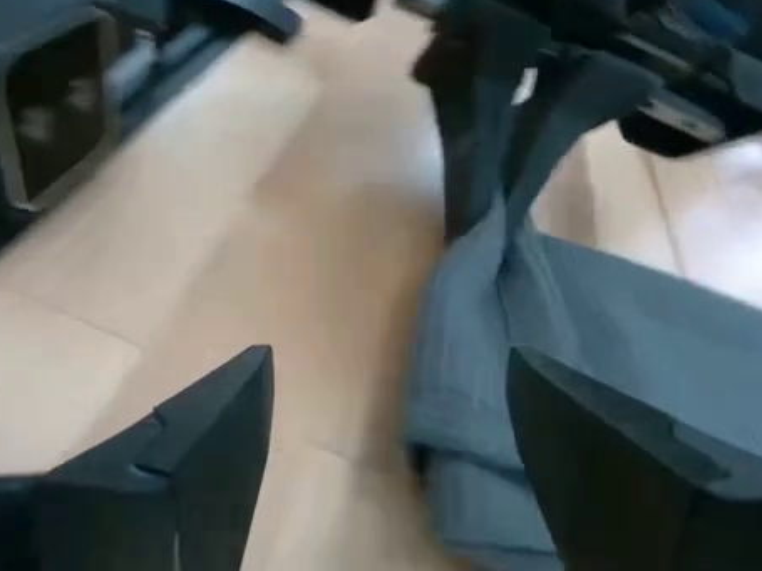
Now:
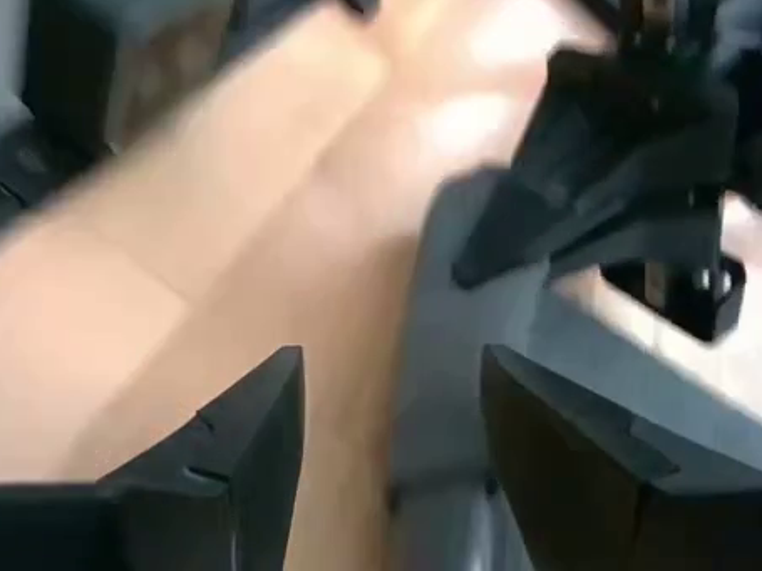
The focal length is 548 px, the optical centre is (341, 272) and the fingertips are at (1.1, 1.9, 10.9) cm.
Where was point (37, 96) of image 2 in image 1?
out of view
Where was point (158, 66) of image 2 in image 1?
[44, 105]
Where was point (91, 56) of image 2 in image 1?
out of view
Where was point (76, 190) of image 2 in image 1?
[2, 260]
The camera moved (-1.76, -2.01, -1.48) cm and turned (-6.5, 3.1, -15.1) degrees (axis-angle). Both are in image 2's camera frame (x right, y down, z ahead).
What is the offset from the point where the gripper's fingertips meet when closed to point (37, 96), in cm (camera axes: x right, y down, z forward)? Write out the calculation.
Same point in image 1: out of view, so can't triangulate
Depth by eye ≈ 13.7 cm
Right of the camera = (x − centre x) × depth / focal length = (37 − 341) × 13.7 / 548 = -7.6 cm
Down from the camera = (y − centre y) × depth / focal length = (96 − 272) × 13.7 / 548 = -4.4 cm
Offset = (right, down, depth) − fingertips = (-7.6, -4.4, 13.7) − (1.1, 1.9, 10.9) = (-8.7, -6.3, 2.8) cm
Would closing now pinch that exact spot? no
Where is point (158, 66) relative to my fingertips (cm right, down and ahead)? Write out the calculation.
Same point in image 1: (44, 105)
Lens distortion: small
With the camera's turn undone = (44, 105) rotated by (6.5, -3.1, 15.1) degrees = (56, -55)
Shift in y = -55 − 66 = -121 px
Pixels from centre = -55 − 272 = -327 px
Depth = (focal length × move down − pixels from centre × move ahead) / shift = (548 × (-2.01) − (-327) × (-1.48)) / (-121) = (-1101.48 − 483.96) / (-121) = -1585.44 / (-121) = 13.1 cm
Right of the camera = (x − centre x) × depth / focal length = (158 − 341) × 13.1 / 548 = -4.4 cm
Down from the camera = (y − centre y) × depth / focal length = (66 − 272) × 13.1 / 548 = -4.9 cm
Offset = (right, down, depth) − fingertips = (-4.4, -4.9, 13.1) − (1.1, 1.9, 10.9) = (-5.5, -6.8, 2.2) cm
Would closing now pinch that exact spot? no
